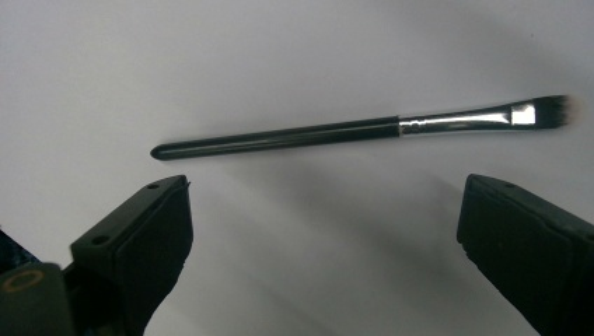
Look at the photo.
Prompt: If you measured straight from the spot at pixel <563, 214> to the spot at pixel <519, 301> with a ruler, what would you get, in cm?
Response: 2.2 cm

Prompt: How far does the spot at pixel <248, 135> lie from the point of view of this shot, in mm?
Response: 126 mm

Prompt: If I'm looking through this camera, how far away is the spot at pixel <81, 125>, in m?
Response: 0.145 m

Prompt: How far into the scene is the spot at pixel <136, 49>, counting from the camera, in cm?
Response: 13.1 cm

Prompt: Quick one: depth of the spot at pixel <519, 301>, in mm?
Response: 68 mm

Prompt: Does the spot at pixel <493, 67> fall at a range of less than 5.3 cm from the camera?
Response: no

